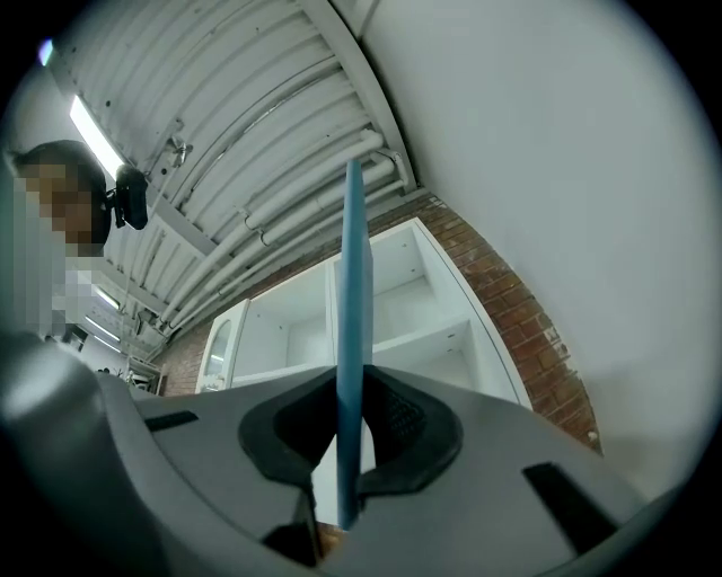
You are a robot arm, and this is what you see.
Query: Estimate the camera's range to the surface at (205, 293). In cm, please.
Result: 139.4
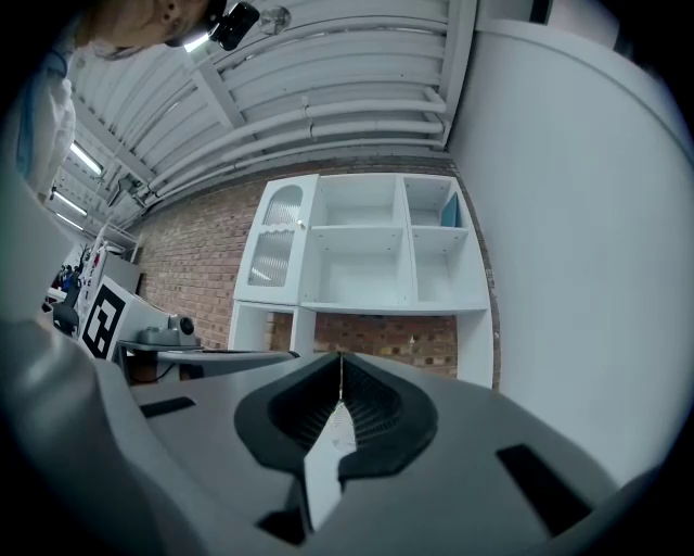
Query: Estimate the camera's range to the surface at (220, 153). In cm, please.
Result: 119.7
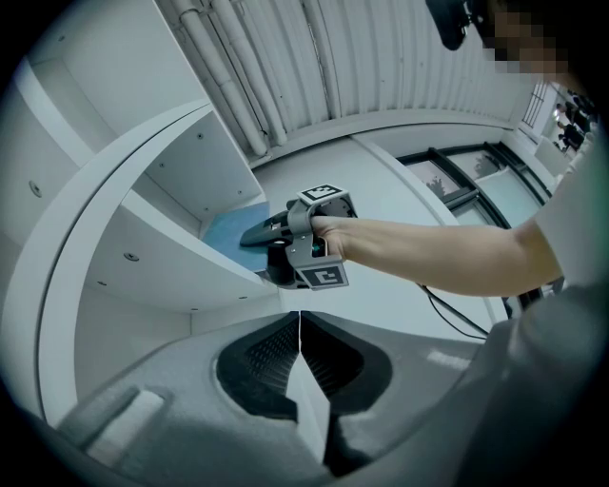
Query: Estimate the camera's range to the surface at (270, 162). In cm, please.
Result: 120.2
